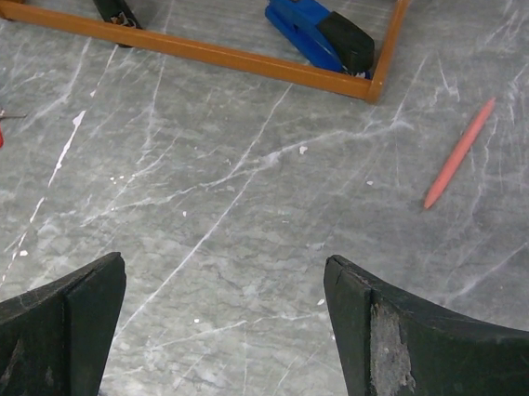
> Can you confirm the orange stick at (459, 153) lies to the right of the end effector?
yes
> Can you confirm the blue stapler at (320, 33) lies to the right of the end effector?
yes
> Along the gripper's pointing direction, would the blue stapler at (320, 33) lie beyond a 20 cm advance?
yes
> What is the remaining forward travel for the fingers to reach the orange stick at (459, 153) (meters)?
0.195 m
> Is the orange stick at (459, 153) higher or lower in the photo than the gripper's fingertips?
higher
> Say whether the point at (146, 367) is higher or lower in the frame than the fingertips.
lower
